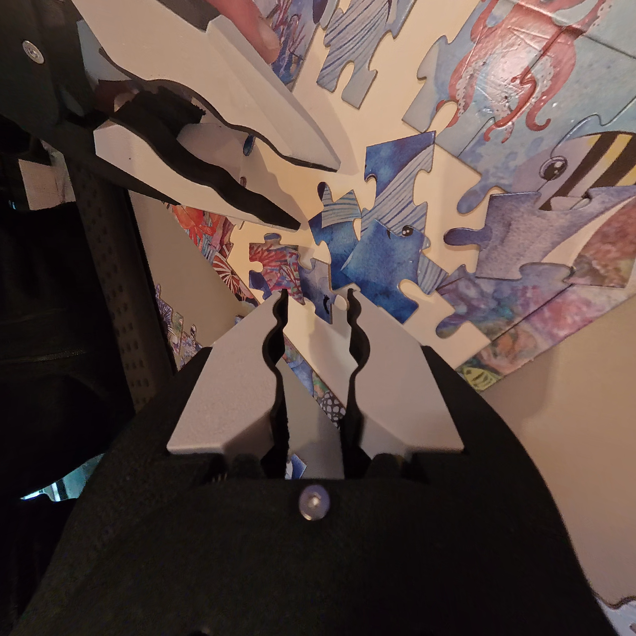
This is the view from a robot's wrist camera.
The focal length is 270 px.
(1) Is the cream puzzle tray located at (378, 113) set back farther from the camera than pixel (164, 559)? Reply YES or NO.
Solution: YES.
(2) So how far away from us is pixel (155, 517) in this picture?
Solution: 0.047 m.
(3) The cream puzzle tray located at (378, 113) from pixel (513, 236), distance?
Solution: 0.089 m.
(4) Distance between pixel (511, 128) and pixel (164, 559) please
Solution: 0.166 m.
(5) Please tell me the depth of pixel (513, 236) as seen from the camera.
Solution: 0.112 m.
